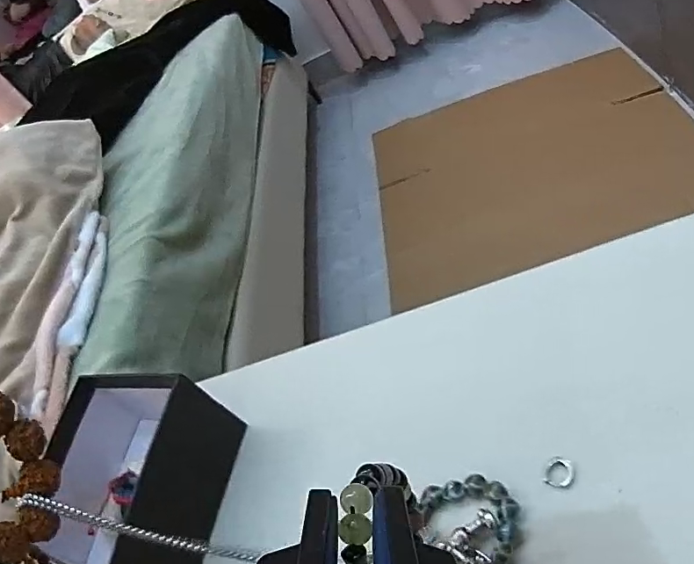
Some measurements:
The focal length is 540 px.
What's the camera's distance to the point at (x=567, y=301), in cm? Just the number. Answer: 25.1
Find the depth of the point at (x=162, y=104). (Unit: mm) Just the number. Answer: 886
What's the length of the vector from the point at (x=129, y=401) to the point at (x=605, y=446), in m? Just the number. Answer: 0.278
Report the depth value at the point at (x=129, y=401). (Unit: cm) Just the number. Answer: 32.3
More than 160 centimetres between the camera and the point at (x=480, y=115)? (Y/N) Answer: N
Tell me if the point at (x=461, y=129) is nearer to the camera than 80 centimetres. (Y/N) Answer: N
